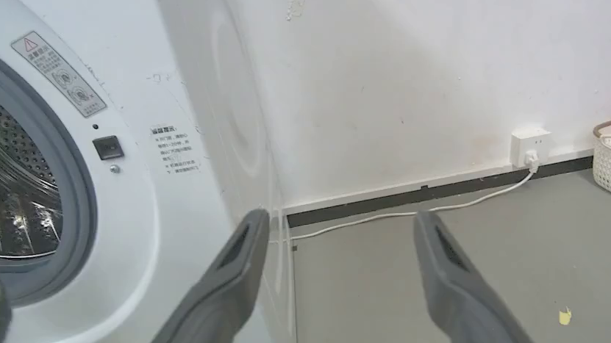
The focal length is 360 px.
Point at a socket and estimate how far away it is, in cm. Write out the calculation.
Pixel: (529, 138)
Edge pixels: (510, 147), (550, 147)
Size in pixels = 550 − 510 = 40 px
True size ≈ 10.6 cm
Depth = focal length × true size / size in pixels = 360 × 10.6 / 40 = 95.4 cm
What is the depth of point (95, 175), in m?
0.357
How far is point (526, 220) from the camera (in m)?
0.895
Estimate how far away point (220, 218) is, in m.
0.372
